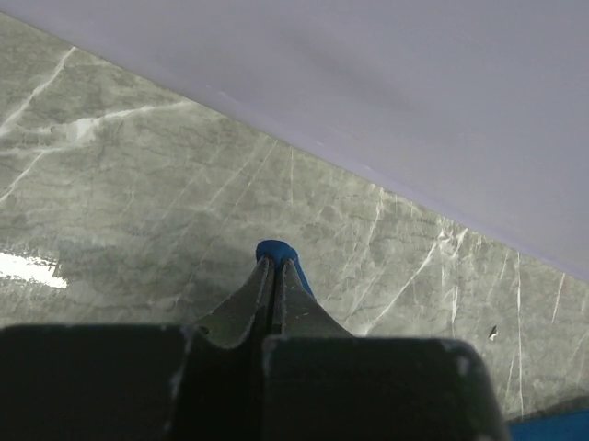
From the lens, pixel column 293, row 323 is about 8.1 centimetres away.
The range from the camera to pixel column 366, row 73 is 18.0 centimetres.
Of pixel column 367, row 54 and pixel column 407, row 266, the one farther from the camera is pixel column 407, row 266.
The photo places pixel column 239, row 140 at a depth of 23.4 centimetres.
